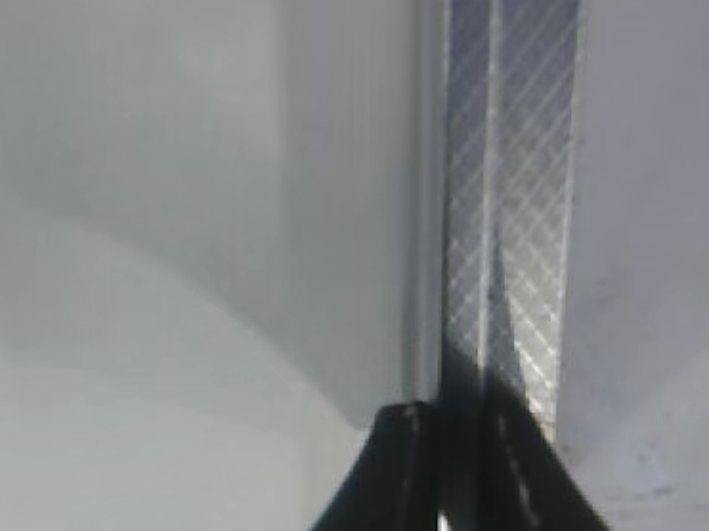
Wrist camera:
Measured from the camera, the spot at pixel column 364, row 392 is 12.3 centimeters away.
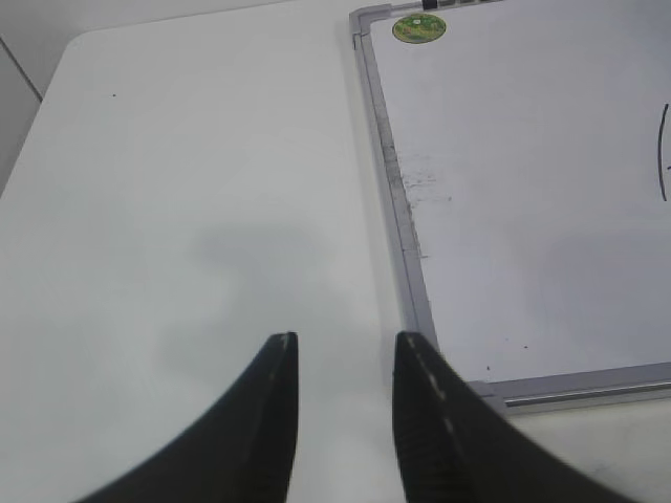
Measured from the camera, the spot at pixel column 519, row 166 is 42.0 centimeters away.
